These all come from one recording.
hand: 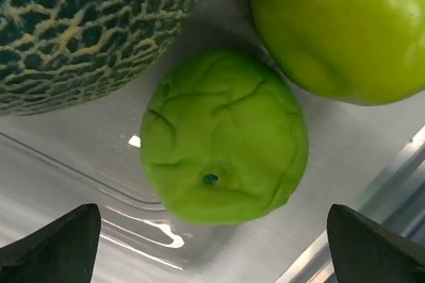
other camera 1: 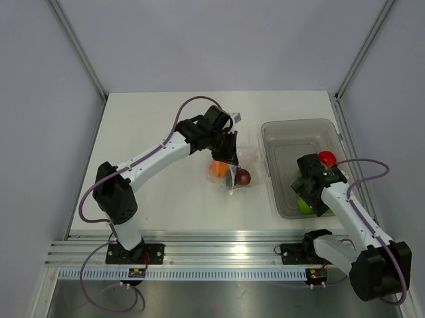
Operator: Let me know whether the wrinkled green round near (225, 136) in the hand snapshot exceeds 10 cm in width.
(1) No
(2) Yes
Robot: 1
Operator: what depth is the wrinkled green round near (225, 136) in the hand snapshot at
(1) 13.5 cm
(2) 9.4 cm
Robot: 1
